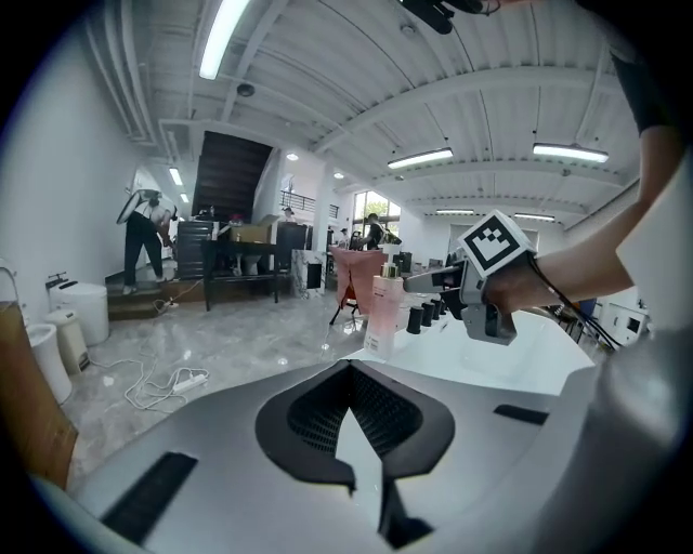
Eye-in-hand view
Depth ordering question: the spot at 223,275 in front of the bottle at pixel 382,317 relative to the camera? Return a boolean. False
2 m — is the spot at 365,166 closer than that to the camera? Return a boolean. False
What's the range from the camera to the spot at 295,352, in metres? Its depth is about 1.24 m.
At what distance from the camera does the spot at 373,333 appear, in metres? Approximately 0.38 m.
depth check: the spot at 334,286 vs the spot at 498,282, which is farther Probably the spot at 334,286.
Give me the depth of the spot at 420,172. Answer in metres. 3.09 m from the camera.
Let me check the distance from the bottle at pixel 382,317 to the spot at 223,275. Answer in metres. approx 2.54 m
